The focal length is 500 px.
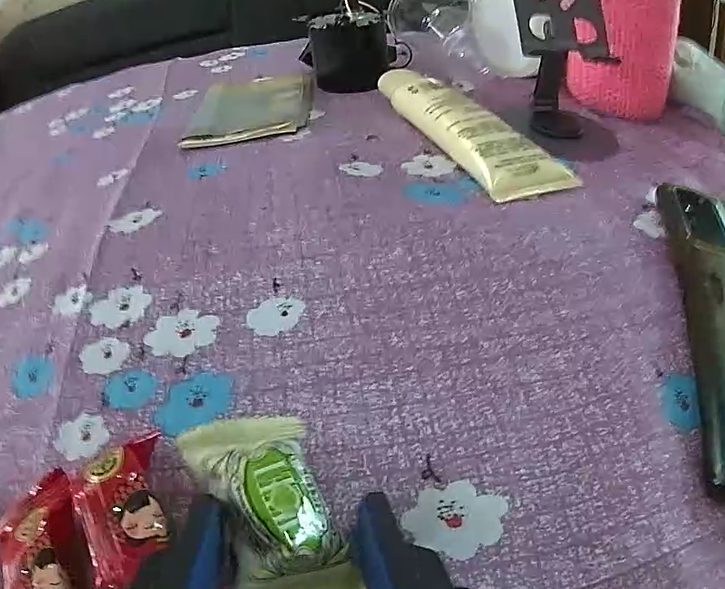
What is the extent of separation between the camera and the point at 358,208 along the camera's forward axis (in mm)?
223

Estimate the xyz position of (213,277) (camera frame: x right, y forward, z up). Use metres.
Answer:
(-0.059, 0.193, 0.007)

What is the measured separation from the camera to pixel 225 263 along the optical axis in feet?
0.654

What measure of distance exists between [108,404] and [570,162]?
25.1 cm

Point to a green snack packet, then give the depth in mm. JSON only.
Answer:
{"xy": [283, 510], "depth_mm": 105}

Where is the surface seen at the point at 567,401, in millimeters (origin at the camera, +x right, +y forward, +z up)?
(64, 142, -30)

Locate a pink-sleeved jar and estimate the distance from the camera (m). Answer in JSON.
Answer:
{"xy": [626, 32], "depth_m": 0.252}

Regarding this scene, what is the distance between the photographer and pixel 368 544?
94mm

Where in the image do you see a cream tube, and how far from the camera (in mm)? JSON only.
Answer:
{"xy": [479, 137], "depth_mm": 242}

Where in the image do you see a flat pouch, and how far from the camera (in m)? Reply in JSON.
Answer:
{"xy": [252, 109], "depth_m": 0.326}

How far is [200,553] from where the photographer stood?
8.3 cm

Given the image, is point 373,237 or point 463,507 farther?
point 373,237

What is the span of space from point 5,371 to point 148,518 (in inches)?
4.51

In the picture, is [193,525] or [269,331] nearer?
[193,525]

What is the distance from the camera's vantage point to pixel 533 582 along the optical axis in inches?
4.04

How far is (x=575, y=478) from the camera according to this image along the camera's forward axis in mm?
123

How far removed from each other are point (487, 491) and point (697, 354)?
0.311 ft

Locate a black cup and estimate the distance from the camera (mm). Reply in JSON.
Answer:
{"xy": [349, 47], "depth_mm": 332}

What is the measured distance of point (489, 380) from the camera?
149 millimetres

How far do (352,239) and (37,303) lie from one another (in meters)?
0.145

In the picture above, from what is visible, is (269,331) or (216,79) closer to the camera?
(269,331)

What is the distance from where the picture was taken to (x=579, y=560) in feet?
0.347

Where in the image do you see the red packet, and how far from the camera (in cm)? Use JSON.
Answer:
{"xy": [98, 526], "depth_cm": 10.2}
